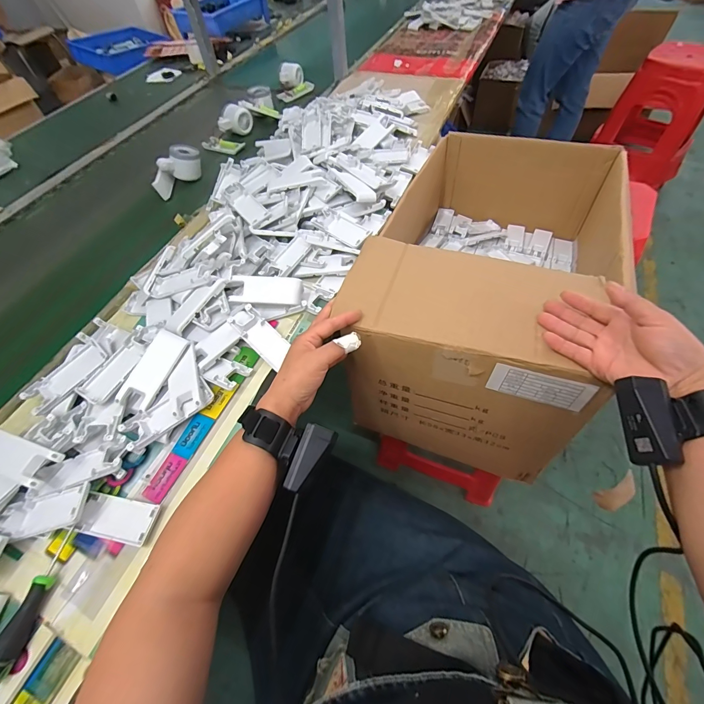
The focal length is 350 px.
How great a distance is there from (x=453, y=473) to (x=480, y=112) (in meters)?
2.347

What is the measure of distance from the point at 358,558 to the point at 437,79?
111.4 cm

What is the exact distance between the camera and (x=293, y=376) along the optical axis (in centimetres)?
36.5

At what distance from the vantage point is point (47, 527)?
0.358m

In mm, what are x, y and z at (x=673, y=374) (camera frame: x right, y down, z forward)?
(281, 20, 306)

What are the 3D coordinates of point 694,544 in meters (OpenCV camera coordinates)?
(0.255, 0.143, 0.261)

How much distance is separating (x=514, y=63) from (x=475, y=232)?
210.7 centimetres

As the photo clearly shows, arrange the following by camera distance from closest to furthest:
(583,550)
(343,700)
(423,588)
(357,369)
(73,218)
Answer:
(343,700) < (423,588) < (357,369) < (73,218) < (583,550)

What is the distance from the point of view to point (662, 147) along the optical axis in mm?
1455

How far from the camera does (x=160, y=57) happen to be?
121.4 cm

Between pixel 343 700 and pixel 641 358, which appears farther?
pixel 641 358

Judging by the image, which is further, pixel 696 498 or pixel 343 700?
pixel 696 498

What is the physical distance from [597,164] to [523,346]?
538 millimetres

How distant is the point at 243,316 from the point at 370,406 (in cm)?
25.3

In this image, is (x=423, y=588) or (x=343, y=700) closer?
(x=343, y=700)

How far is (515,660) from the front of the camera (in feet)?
0.960

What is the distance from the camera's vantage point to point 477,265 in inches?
18.83

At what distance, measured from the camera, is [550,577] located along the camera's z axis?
36.22 inches

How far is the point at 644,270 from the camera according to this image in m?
1.473

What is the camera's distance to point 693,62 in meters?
1.345

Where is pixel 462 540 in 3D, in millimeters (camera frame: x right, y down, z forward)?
(140, 238, 443)

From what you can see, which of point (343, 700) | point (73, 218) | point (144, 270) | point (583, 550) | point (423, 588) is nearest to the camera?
point (343, 700)

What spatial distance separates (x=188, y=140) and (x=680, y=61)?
183.8cm
